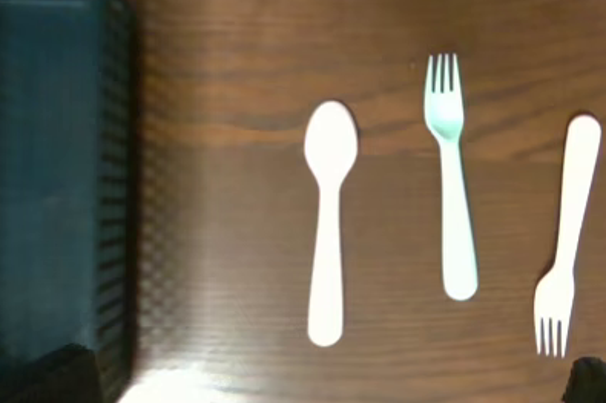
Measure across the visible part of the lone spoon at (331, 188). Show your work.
Real size ~ 16.1 cm
Opposite edges: (331, 101), (331, 345)
Apparent size = 345 - 101 = 244 px
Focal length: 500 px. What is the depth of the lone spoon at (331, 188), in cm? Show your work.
Depth = focal length * real size / apparent size = 500 * 16.1 / 244 = 33.0 cm
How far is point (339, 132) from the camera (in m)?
0.328
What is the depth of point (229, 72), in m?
0.327
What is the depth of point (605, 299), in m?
0.333
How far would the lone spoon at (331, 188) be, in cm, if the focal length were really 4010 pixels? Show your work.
Depth = focal length * real size / apparent size = 4010 * 16.1 / 244 = 264.6 cm
